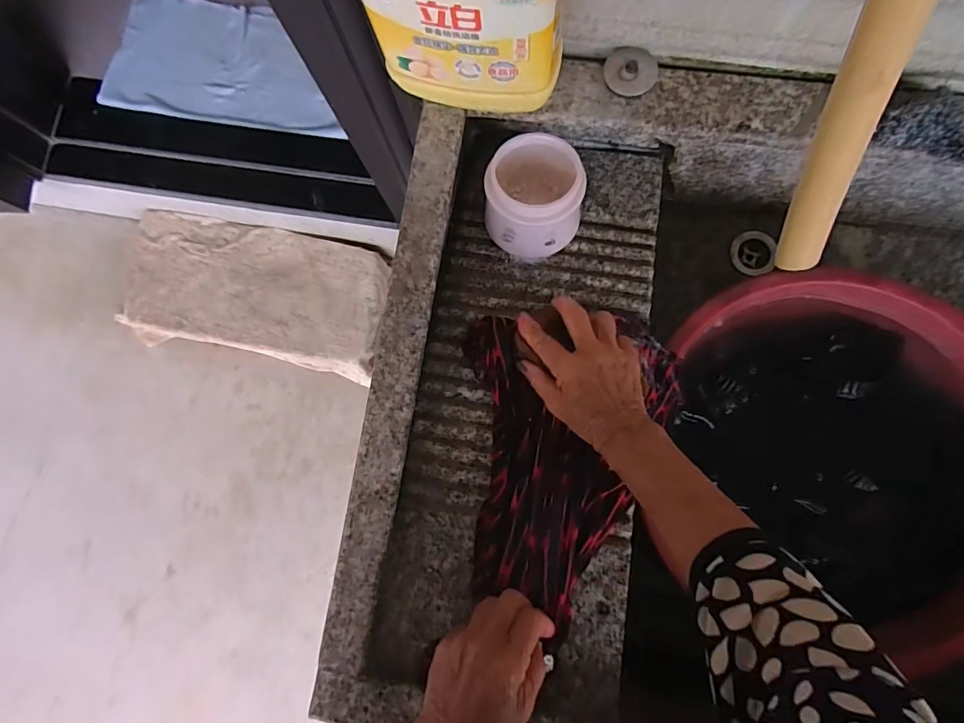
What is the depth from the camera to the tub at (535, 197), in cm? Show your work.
Opposite edges: (532, 132), (532, 262)
True size across the line of sight ≈ 13.0 cm
Size in pixels = 262 − 132 = 130 px
Focal length ≈ 490 px
Distance from the camera = focal length × true size ÷ size in pixels = 490 × 13.0 ÷ 130 = 49.0 cm
